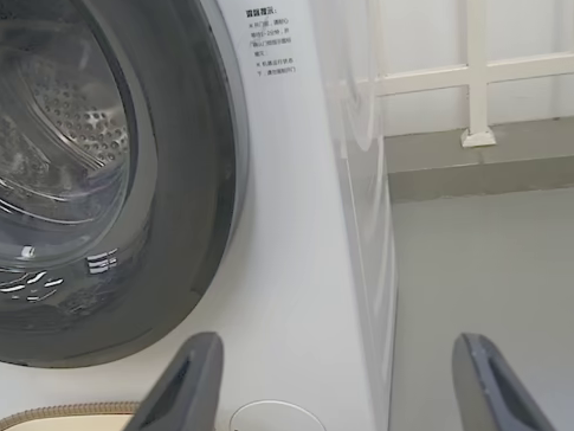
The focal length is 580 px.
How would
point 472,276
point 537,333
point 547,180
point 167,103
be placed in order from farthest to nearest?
point 547,180 > point 472,276 > point 537,333 > point 167,103

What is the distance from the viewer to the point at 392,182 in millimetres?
1141

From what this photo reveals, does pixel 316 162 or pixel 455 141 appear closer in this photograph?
pixel 316 162

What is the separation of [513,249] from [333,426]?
552mm

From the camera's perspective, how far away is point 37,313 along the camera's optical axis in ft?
1.67

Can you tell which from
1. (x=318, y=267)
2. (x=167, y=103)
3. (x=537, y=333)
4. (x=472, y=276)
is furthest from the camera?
(x=472, y=276)

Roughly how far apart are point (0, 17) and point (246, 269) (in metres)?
0.26

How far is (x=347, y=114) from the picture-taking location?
492mm

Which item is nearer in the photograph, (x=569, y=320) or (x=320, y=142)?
(x=320, y=142)

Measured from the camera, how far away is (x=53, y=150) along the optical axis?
0.50 m

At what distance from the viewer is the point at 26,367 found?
0.59 meters

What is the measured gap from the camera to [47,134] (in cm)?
49.4

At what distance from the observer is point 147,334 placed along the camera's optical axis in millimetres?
484

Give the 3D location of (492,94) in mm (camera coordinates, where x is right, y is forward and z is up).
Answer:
(437, 1218, 255)

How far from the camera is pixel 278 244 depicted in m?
0.47

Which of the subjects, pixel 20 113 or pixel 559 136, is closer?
pixel 20 113

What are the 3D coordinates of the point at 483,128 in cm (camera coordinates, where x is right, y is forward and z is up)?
(37.5, 109.2, 16.4)

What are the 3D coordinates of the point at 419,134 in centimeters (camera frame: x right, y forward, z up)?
(27.9, 120.9, 16.8)

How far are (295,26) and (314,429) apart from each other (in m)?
0.37

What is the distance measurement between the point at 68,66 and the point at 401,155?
0.81 m

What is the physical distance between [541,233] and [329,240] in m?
0.67

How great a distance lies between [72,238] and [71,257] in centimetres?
1.7

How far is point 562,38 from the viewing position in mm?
1090
